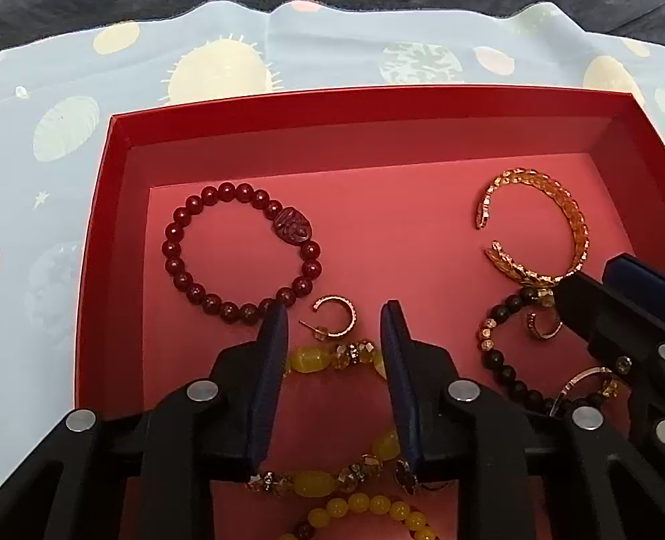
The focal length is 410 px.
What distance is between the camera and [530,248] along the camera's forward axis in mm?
172

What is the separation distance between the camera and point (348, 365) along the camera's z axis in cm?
15.1

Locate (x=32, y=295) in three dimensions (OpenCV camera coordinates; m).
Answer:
(-0.135, 0.017, 0.151)

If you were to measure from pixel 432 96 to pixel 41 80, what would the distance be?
244 mm

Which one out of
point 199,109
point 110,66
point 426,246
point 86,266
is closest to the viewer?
point 86,266

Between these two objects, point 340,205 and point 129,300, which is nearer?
point 129,300

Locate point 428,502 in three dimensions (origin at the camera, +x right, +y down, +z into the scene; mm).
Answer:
(34, 87, 133)

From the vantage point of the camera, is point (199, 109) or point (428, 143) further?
point (428, 143)

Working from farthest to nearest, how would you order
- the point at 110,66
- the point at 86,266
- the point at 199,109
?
the point at 110,66, the point at 199,109, the point at 86,266

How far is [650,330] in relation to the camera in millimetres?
86

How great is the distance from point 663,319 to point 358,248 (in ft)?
0.395

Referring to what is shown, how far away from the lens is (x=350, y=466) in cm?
13.4

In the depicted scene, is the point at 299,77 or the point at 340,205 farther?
the point at 299,77

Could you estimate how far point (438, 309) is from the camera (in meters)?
0.161

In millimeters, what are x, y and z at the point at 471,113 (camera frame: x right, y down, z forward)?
(59, -65, 159)

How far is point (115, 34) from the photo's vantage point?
0.217 metres

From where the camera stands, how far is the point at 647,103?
224 mm

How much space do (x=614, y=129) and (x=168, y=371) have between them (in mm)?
237

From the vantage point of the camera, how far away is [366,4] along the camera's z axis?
0.592 metres

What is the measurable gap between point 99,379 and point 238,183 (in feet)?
0.339

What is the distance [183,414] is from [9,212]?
0.571ft

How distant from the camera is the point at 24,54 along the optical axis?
21.1 cm

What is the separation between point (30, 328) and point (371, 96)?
0.574 feet
